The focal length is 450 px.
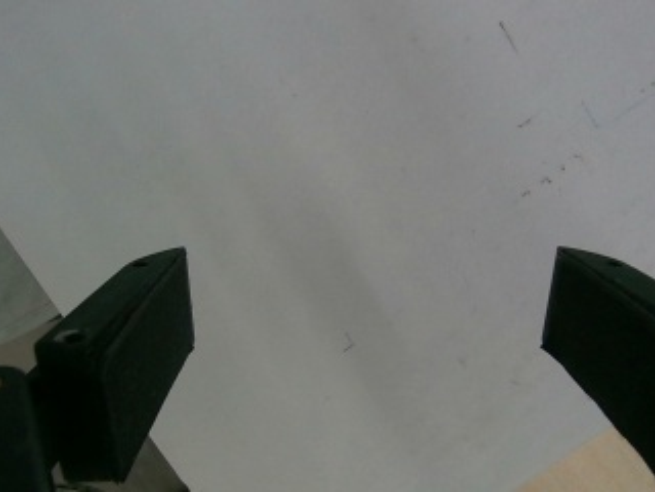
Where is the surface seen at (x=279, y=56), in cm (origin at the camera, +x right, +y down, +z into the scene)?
(-2.1, -8.4, 19.6)

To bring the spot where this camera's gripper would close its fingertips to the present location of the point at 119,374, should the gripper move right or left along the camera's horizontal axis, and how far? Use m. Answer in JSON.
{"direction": "left", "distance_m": 0.040}

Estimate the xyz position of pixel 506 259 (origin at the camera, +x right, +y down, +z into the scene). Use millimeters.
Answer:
(82, 6, 205)

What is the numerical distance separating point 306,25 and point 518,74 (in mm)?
98

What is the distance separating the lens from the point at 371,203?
0.202m

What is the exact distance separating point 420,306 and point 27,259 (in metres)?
0.179

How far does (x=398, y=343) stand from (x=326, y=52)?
13.5cm

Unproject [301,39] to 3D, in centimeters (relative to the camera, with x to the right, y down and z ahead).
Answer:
(-1.1, -9.1, 19.6)

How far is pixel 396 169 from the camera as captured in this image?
0.201 metres

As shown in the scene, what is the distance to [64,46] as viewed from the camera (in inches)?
7.62

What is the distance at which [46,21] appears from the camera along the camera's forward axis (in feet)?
0.632

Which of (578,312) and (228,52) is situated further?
(228,52)

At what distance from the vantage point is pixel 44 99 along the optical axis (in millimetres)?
195

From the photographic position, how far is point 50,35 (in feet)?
0.633

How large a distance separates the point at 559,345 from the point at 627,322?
2.2cm

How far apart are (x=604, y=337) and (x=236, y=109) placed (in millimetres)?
167

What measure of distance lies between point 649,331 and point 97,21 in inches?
8.87

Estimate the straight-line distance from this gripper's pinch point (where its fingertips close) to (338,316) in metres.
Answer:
0.096

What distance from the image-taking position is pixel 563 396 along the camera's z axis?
0.687 feet

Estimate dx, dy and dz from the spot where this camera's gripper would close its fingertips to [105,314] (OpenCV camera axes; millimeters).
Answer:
(-44, 5, -42)

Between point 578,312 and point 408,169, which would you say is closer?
point 578,312

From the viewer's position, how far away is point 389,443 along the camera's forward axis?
8.21 inches

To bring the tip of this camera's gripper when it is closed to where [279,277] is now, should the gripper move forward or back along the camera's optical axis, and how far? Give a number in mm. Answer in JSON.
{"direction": "forward", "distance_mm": 90}

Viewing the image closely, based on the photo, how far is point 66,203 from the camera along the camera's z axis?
19.8 centimetres
